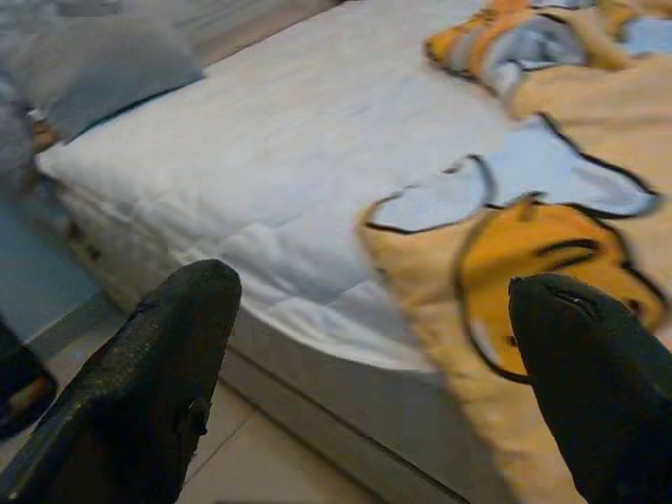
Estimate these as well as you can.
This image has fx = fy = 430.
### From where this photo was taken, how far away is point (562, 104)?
382 millimetres.

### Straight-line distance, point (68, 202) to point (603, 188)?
1052 millimetres.

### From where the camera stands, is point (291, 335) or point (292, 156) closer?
Point (291, 335).

